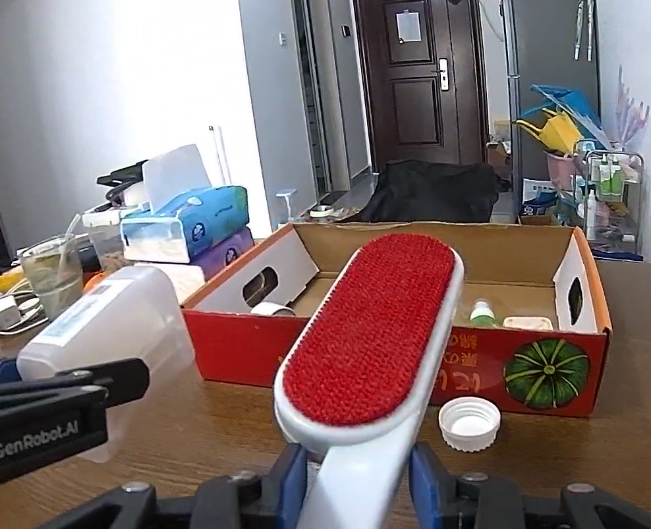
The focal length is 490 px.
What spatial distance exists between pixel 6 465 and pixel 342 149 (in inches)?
166.71

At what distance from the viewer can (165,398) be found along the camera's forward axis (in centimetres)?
40.7

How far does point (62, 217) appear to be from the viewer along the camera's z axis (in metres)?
3.653

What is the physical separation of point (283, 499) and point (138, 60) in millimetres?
3389

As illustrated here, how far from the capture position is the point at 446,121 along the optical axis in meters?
4.597

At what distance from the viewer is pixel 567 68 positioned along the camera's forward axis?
2.556 metres

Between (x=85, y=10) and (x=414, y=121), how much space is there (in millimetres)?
3191

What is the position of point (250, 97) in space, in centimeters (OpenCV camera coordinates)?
(-45.3, -100.5, 279.4)

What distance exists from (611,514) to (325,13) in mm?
4457

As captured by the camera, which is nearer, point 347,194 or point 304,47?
point 304,47

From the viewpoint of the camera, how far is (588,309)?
1.117 ft

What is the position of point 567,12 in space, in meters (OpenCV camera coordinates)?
(1.390, -1.580, 2.410)

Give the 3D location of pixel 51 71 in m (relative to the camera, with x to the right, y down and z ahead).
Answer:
(-2.098, -1.556, 3.151)

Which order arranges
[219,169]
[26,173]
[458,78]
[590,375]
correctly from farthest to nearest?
[458,78], [26,173], [219,169], [590,375]

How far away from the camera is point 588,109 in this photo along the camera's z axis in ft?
7.301

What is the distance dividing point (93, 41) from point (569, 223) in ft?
10.589

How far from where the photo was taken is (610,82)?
7.266ft

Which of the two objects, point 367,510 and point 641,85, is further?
point 641,85

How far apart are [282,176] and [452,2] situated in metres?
2.592

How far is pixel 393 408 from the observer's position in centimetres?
14.3

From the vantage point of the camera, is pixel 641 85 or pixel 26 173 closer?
pixel 641 85

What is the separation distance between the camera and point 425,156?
15.790ft

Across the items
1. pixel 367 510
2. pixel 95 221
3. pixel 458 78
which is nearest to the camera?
pixel 367 510
